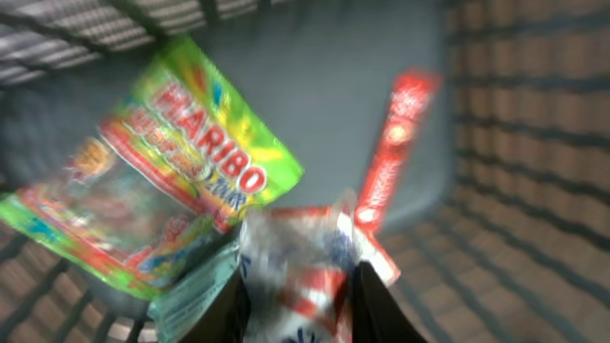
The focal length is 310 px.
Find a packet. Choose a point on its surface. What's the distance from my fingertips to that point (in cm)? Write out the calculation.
Where the fingertips would meet: pixel (303, 281), depth ≈ 9.5 cm
Packet: pixel (185, 162), depth ≈ 21.9 cm
Forward = object depth − fingertip depth = 21.9 − 9.5 = 12.4 cm
Right of the fingertips ≈ -8.5 cm
Down from the fingertips ≈ -4.1 cm
Total distance = √(forward² + right² + down²) = √(12.4² + (-8.5)² + (-4.1)²) = 15.6 cm
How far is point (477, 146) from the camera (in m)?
0.27
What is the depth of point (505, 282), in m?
0.23
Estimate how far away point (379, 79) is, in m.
0.25
